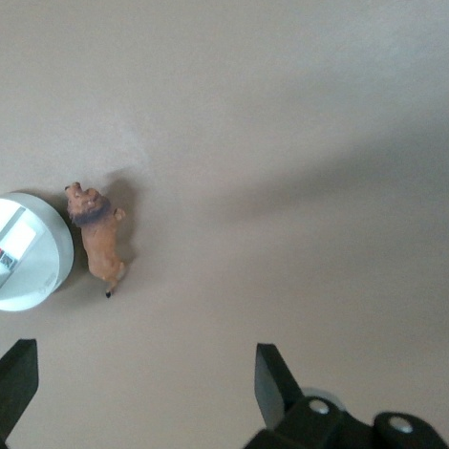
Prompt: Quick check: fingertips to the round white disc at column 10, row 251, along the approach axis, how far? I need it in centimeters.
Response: 20.7 centimeters.

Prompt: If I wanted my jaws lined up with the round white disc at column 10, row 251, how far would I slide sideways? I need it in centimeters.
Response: Left 14.9 centimeters.

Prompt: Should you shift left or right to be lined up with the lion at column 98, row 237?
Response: Left.

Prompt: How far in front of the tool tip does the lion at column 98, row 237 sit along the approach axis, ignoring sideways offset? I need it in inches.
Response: 6.4 inches.

